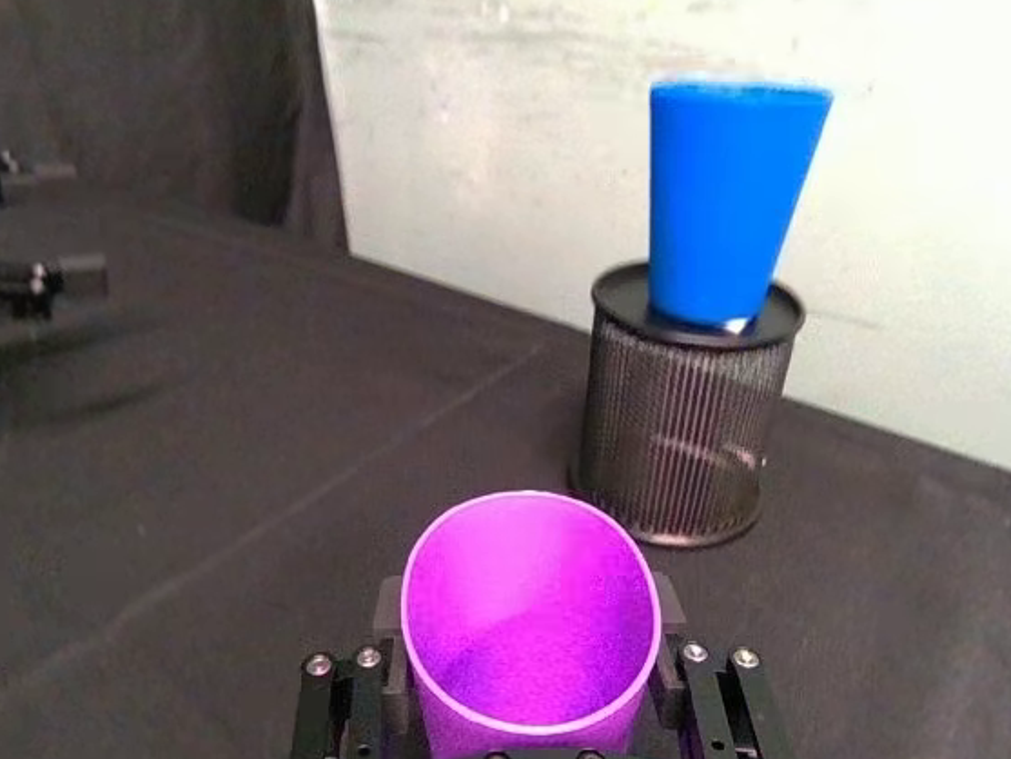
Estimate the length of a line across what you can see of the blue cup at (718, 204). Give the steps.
True size: about 5.0 cm
Endpoints: (652, 204), (795, 204)
Apparent size = 795 - 652 = 143 px
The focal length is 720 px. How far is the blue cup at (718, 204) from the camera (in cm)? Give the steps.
Distance from the camera = focal length * true size / apparent size = 720 * 5.0 / 143 = 25.2 cm
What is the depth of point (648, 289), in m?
0.29
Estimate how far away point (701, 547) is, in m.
0.30
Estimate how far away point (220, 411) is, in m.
0.39
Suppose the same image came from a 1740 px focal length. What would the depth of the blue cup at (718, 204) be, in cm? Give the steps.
Distance from the camera = focal length * true size / apparent size = 1740 * 5.0 / 143 = 60.8 cm
